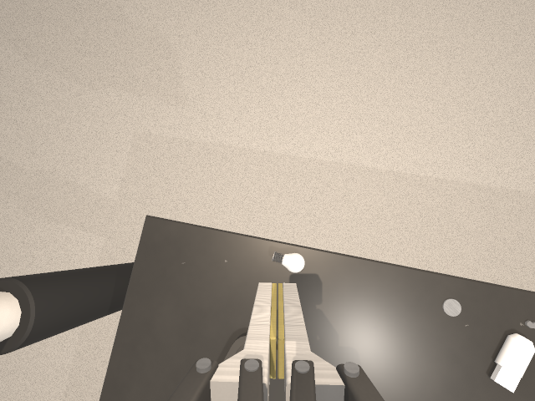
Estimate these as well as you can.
Calculate the end-effector-frame translation, excluding approach, that aligns the gripper with the plug. (in cm) Round it. Say it as you would aloud. -> Right: twenty-three centimetres, down: thirteen centimetres.
fingertips to the coin, full move in tool frame pls
(in cm) Round it. Say it as you would aloud. -> Right: nineteen centimetres, down: nine centimetres, forward: fourteen centimetres.
Under 30 centimetres from my fingertips to the bulb? Answer yes or no. -> Yes.
How far ahead of the fingertips is the plug, measured along the gripper's pointing direction? (in cm) Round it. Say it as you would aloud. -> Eleven centimetres.
which one closer to gripper, the spot at pixel (290, 251) or the spot at pixel (182, 309)? -> The spot at pixel (290, 251).
For a straight-on approach to the spot at pixel (374, 311), what lateral and vertical repositioning does the gripper need first? (in cm) Round it. Say it as you would aloud. -> Right: eleven centimetres, down: ten centimetres.
From this vantage point, how far off is the spot at pixel (374, 311)? (in cm) Round it. Say it as you would aloud. -> Thirty centimetres.
